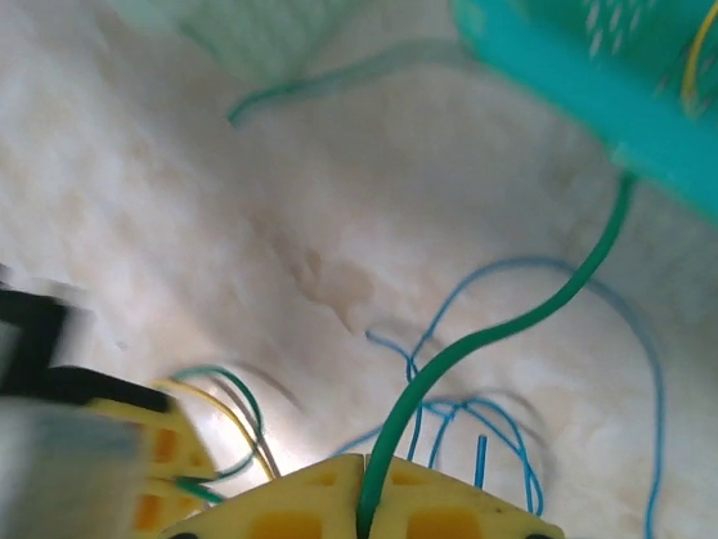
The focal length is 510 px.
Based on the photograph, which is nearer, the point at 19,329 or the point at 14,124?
the point at 19,329

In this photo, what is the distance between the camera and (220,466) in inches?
9.49

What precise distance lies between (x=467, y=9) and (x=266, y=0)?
0.12 metres

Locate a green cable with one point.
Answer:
(492,340)

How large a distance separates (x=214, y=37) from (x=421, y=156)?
100mm

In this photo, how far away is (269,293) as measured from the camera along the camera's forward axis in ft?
0.81

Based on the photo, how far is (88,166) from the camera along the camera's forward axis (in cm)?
30.2

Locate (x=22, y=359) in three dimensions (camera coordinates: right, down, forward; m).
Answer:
(-0.047, 0.013, 0.070)

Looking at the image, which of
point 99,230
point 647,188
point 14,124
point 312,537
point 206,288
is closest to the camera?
point 312,537

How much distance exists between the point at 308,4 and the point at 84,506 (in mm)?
222

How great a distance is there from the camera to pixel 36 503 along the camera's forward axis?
2.59 inches

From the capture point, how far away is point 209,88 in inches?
11.07

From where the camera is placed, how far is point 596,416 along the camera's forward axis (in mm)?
192

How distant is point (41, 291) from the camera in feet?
0.98

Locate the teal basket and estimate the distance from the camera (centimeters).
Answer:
(619, 103), 10.8 centimeters

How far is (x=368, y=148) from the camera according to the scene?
0.798 feet

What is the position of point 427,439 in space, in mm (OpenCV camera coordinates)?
(29, 72, 212)

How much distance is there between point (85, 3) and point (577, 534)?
1.306ft

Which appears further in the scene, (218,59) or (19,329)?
(218,59)
